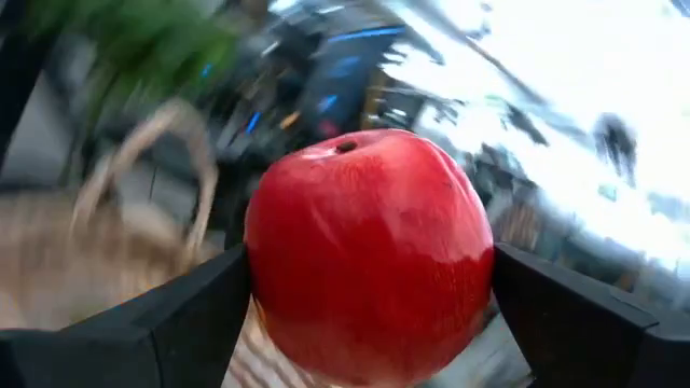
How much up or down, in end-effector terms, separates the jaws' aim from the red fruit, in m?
up 0.016

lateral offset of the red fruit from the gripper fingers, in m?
left 0.004

